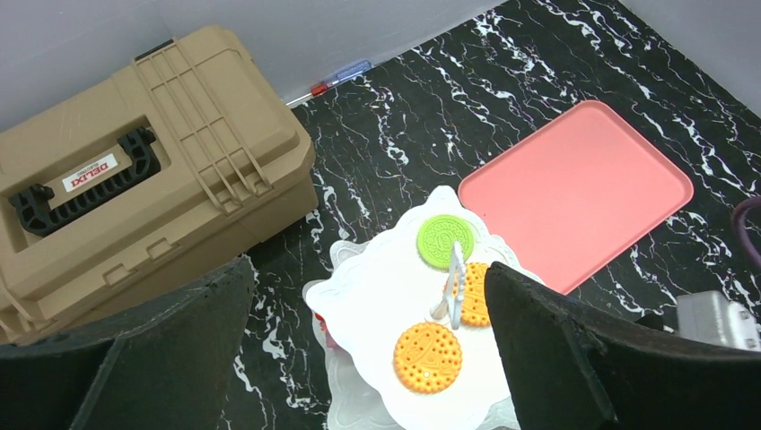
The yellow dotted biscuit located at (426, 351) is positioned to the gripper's right.
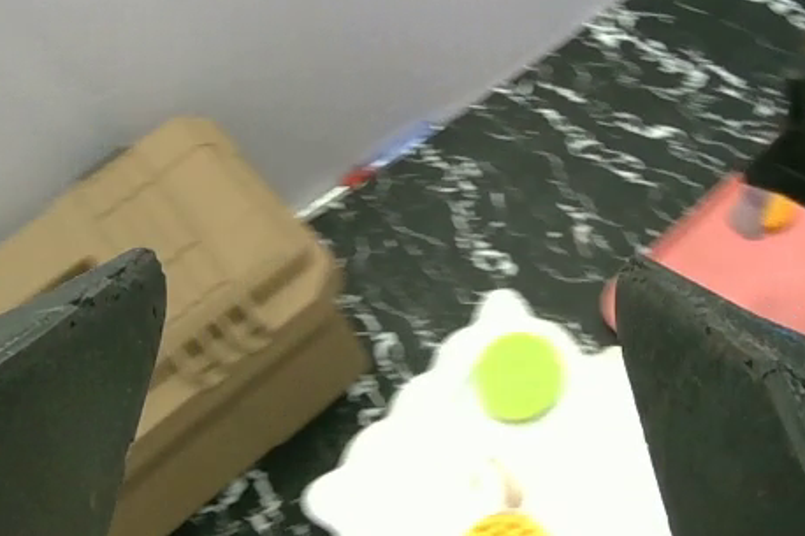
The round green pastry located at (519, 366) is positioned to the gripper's right.
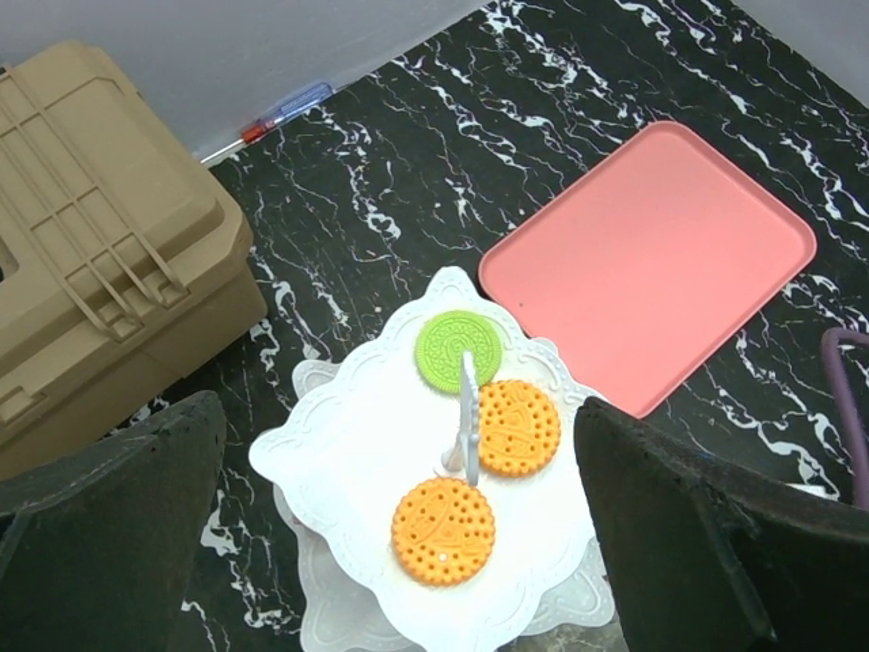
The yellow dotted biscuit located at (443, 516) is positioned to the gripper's right.
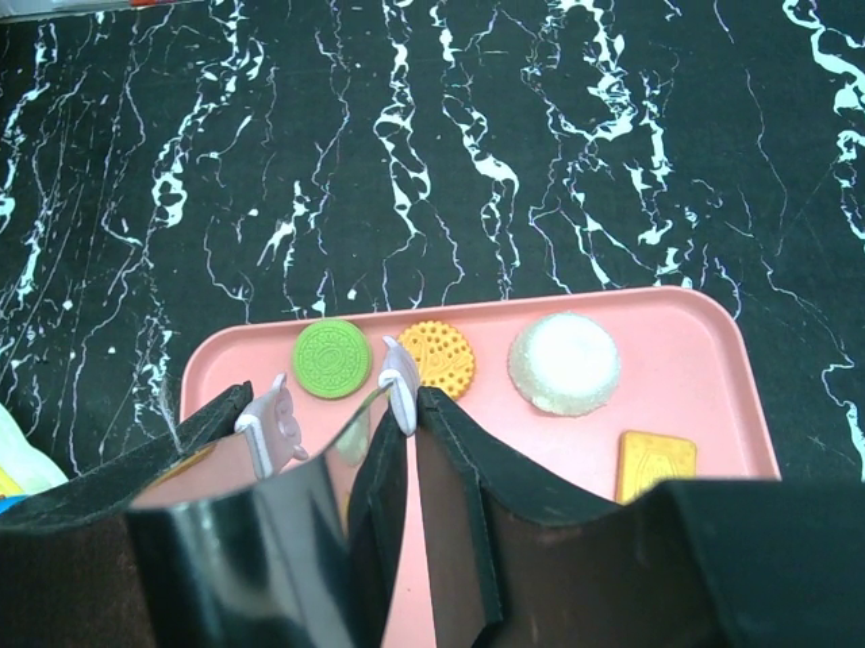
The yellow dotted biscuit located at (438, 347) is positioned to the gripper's right.
